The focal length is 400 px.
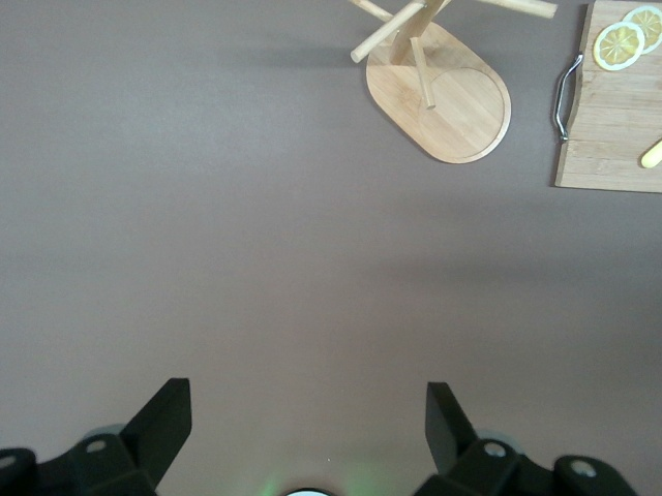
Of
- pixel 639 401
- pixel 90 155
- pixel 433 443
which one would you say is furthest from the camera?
pixel 639 401

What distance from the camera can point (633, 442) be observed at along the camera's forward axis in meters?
0.676

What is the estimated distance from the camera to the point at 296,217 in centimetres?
60.0

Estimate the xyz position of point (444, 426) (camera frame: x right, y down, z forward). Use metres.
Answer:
(0.034, 0.054, 0.125)

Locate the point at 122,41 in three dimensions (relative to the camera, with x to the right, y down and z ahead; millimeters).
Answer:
(-292, -291, 548)

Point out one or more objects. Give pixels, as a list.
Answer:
- rack (440, 89)

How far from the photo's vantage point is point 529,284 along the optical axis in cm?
61.7

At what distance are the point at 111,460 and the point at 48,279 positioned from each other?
660mm

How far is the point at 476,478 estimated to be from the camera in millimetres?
93

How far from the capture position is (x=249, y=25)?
0.541 metres

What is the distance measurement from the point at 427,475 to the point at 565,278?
411 mm

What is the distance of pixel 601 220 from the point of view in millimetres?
592

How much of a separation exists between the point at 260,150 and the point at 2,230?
0.421 meters

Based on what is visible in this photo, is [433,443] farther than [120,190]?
No

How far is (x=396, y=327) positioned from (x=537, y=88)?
0.401 m

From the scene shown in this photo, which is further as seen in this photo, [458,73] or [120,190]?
[120,190]

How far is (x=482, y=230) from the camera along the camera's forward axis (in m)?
0.599

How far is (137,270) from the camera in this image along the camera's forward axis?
2.042 ft
